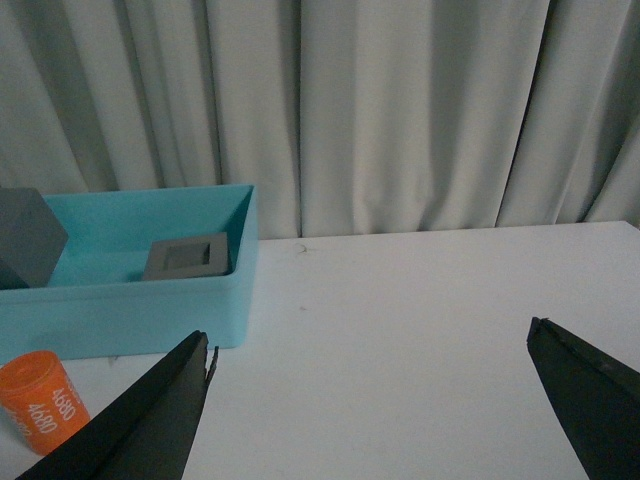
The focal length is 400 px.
**Question:** From the end effector's own viewpoint, up or down to point at the cylinder located at <39, 401>?
**Answer:** down

**Question:** quick check: the cylinder located at <39, 401> left or right of the tool tip
**Answer:** left

**Question:** how much further does the gripper need to advance to be level with the cylinder located at <39, 401>
**Answer:** about 5.2 inches

